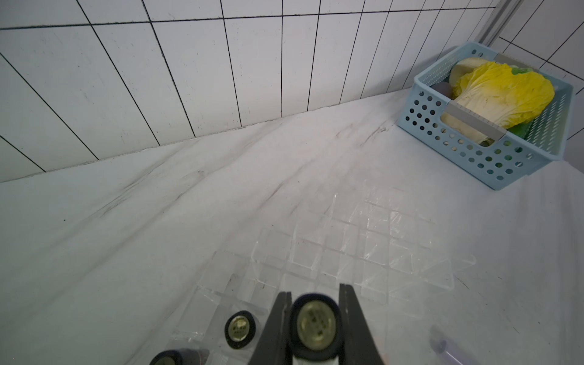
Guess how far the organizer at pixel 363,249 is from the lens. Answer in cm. 23.9 cm
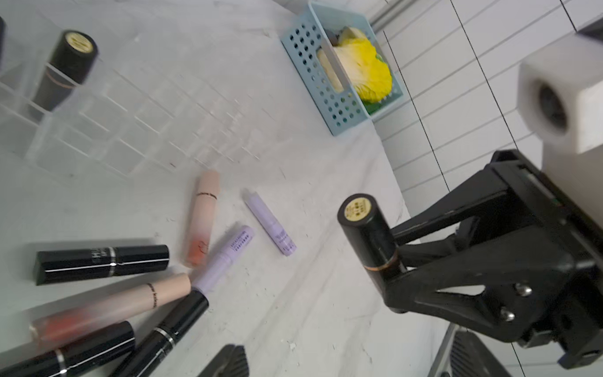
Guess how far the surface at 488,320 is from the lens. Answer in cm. 14.3 cm
